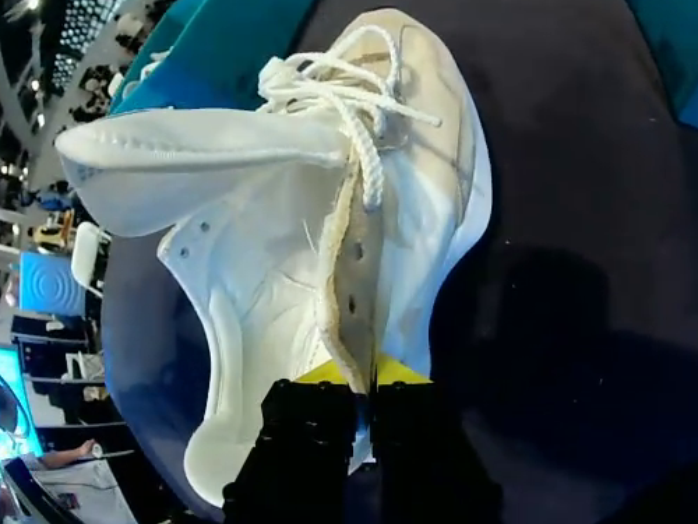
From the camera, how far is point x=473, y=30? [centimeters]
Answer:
I'd say 18.4 centimeters.
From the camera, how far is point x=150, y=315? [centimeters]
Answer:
I'd say 39.4 centimeters.
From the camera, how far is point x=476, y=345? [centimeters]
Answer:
I'd say 16.6 centimeters.
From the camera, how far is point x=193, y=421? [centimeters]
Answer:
I'd say 31.0 centimeters.
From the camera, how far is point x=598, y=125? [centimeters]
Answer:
I'd say 13.2 centimeters.
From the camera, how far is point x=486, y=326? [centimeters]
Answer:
I'd say 16.5 centimeters.
